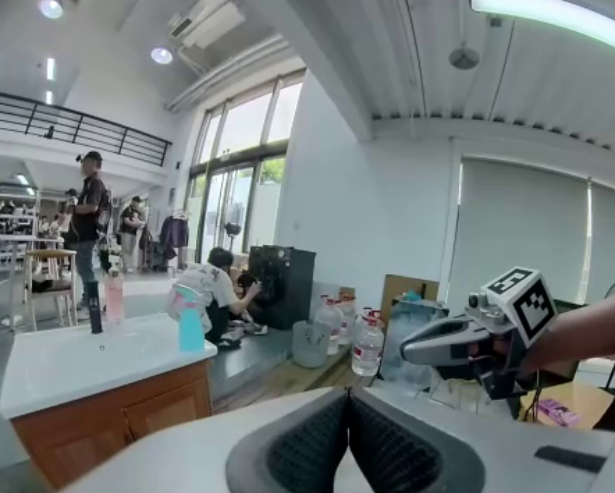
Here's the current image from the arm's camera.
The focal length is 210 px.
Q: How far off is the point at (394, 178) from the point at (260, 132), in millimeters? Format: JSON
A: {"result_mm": 3081}
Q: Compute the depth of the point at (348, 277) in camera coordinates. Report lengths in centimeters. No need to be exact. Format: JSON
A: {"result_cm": 267}
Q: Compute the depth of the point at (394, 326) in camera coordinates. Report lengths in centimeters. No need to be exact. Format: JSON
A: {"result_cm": 175}
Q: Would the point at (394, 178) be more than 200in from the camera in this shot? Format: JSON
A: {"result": false}
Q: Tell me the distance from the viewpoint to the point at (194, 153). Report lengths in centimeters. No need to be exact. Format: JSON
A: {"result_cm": 561}
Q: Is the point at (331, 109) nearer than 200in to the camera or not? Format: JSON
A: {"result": true}
